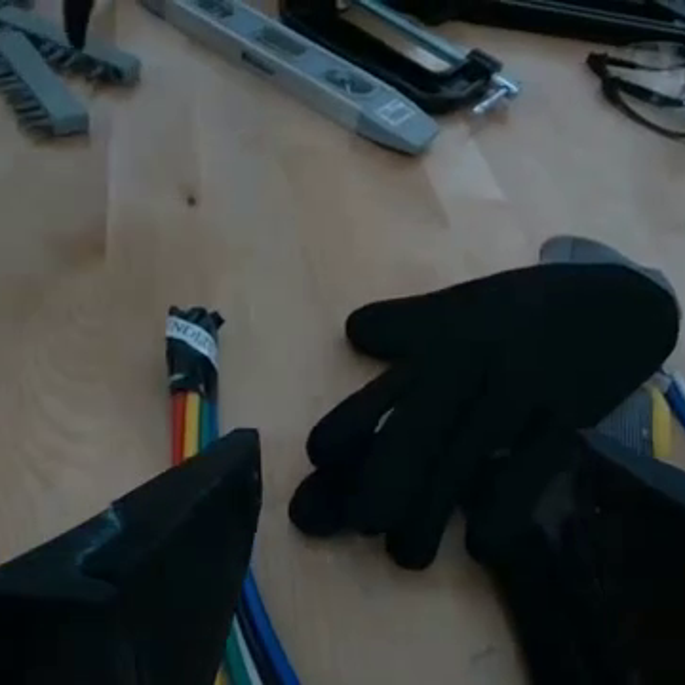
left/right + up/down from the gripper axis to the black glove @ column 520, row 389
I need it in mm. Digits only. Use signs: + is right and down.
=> [47, 36]
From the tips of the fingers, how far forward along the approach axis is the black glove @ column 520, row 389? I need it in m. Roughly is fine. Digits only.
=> 0.11
